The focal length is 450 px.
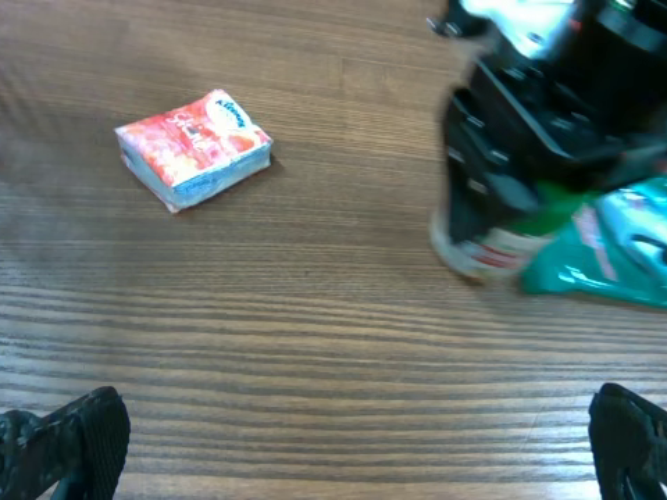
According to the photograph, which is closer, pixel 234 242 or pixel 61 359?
pixel 61 359

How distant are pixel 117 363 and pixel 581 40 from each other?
241 millimetres

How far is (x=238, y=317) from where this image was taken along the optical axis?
242mm

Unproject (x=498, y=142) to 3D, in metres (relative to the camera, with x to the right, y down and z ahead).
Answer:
(0.069, -0.045, 0.185)

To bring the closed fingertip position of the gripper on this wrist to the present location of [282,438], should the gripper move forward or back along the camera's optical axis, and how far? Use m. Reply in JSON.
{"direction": "forward", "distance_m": 0.121}

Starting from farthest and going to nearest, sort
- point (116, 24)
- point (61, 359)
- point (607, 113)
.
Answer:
point (116, 24)
point (61, 359)
point (607, 113)

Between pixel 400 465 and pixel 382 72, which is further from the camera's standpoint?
pixel 382 72

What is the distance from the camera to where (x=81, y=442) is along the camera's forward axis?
80 mm

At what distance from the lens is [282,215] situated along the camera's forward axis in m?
0.28

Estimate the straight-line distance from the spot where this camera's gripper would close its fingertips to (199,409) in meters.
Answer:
0.14

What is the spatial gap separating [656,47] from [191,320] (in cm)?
22.9

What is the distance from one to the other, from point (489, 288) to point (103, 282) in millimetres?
223

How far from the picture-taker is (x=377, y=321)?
257 mm

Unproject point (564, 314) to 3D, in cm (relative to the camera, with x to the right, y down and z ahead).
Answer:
(15.2, 4.2, 28.6)

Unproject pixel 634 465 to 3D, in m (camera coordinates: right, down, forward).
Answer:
(0.052, 0.038, 0.074)

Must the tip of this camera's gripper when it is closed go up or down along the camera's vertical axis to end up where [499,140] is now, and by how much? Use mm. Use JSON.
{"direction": "up", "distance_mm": 80}

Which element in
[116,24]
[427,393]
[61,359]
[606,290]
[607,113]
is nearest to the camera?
[607,113]

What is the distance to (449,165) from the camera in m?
0.23

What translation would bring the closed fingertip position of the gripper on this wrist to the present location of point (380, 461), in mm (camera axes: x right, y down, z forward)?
(18, 70, 123)

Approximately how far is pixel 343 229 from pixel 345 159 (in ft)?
0.20

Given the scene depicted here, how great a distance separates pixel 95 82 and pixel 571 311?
349 millimetres

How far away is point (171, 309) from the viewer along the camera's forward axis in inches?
9.33

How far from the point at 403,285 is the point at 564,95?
138mm

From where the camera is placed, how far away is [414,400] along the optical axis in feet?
0.78

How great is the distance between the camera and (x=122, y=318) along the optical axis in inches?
9.05

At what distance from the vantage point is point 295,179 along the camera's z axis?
0.976 feet
